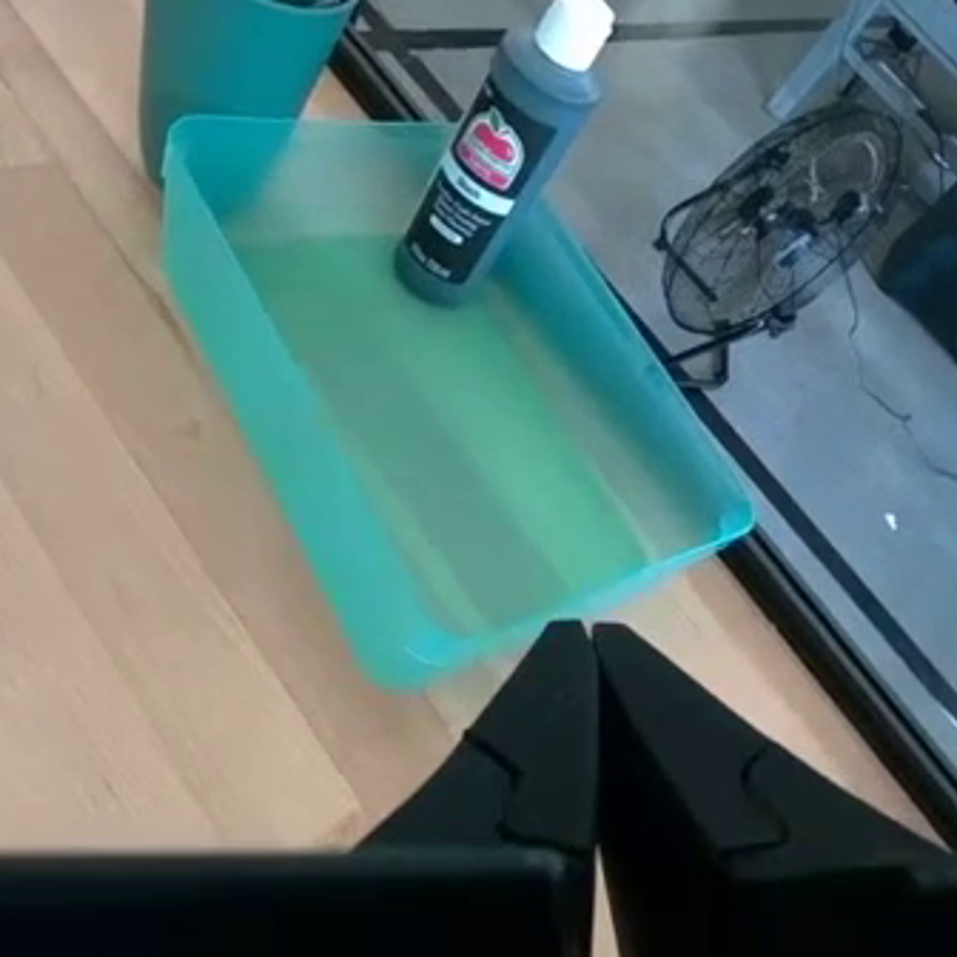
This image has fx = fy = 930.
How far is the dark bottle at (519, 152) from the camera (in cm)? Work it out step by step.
Real size ≈ 4.7 cm
Endpoints: (463, 123), (554, 171)
Size in pixels = √((554 - 463)² + (171 - 123)²) = 103 px
Depth = focal length × real size / size in pixels = 930 × 4.7 / 103 = 42.4 cm
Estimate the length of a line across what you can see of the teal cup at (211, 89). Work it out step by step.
Real size ≈ 7.6 cm
Endpoints: (140, 89), (311, 89)
Size in pixels = 311 - 140 = 171 px
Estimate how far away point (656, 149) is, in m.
2.481
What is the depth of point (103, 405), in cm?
37.1
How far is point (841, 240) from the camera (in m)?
1.780
